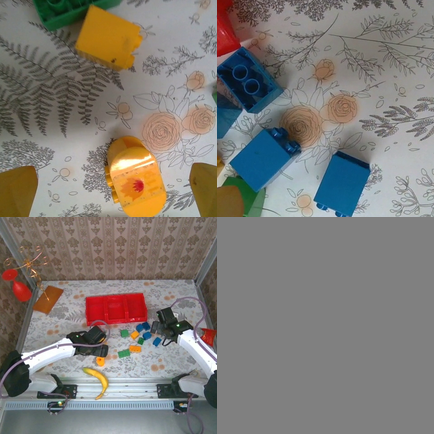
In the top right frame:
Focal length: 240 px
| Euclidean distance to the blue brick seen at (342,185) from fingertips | 9.4 cm |
